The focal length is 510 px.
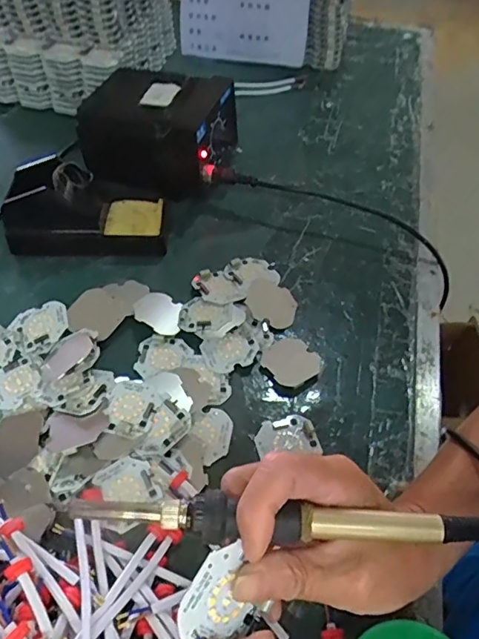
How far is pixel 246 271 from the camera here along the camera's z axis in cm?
49.1

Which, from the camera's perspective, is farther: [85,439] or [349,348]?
[349,348]

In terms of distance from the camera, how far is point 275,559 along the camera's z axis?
0.770 feet

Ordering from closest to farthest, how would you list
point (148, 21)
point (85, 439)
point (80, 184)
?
1. point (85, 439)
2. point (80, 184)
3. point (148, 21)

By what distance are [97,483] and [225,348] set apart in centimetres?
14.7

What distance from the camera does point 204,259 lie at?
50.3 centimetres

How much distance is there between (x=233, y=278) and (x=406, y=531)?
0.299 m

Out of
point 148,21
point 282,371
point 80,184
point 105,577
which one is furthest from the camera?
point 148,21

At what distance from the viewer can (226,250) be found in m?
0.509

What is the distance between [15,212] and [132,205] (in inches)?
4.46

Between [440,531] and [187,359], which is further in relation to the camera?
[187,359]

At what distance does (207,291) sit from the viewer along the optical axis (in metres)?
0.473

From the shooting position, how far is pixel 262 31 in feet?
2.314

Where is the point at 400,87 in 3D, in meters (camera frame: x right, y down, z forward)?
(0.226, -0.327, 0.719)

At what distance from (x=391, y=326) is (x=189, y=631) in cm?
31.9

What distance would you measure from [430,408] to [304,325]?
12.6 centimetres

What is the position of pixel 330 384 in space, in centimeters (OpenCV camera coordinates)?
(7.5, 5.4, 42.4)

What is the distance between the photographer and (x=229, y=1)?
0.699 meters

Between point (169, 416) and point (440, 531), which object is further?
point (169, 416)

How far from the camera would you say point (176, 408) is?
15.30 inches

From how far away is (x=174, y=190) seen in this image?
0.550m

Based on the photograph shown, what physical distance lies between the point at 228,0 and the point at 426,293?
503 mm

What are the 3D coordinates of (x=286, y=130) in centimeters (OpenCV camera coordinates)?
(5.9, -23.6, 63.8)
